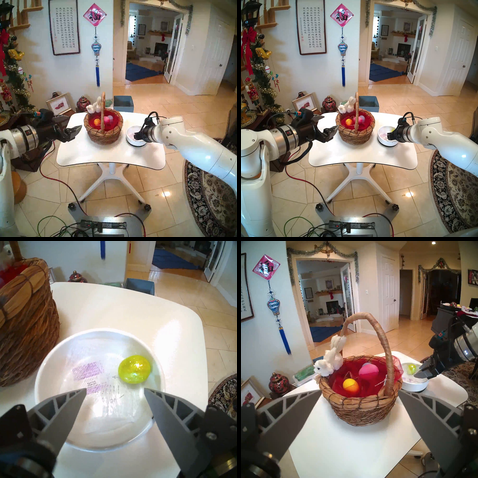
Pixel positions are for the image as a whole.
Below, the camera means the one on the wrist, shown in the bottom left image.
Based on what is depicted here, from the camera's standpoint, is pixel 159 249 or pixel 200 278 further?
pixel 159 249

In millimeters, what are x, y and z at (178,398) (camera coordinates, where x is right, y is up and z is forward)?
(48, -31, 88)

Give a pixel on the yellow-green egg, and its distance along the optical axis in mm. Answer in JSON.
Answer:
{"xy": [133, 369], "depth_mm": 133}

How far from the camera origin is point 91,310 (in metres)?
0.259

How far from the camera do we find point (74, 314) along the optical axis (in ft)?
0.825

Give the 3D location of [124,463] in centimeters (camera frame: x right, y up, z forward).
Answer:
(0.7, -12.3, 12.2)

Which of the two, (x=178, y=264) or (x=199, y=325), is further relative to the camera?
(x=178, y=264)

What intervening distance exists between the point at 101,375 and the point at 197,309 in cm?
203.0

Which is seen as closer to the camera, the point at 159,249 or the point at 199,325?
the point at 199,325

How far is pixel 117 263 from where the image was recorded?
1105mm

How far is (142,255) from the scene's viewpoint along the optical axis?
6.362ft

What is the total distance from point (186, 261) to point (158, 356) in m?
4.430

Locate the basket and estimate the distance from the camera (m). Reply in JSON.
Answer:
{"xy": [14, 334], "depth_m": 0.108}

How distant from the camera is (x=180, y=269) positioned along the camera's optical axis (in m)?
2.477

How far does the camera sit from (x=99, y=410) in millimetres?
142

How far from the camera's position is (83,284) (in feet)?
1.063

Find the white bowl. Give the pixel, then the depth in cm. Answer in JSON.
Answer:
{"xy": [50, 360], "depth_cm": 13.3}

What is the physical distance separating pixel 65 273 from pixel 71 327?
136.1 centimetres

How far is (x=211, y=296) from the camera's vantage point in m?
1.864

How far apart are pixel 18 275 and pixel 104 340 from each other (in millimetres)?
128
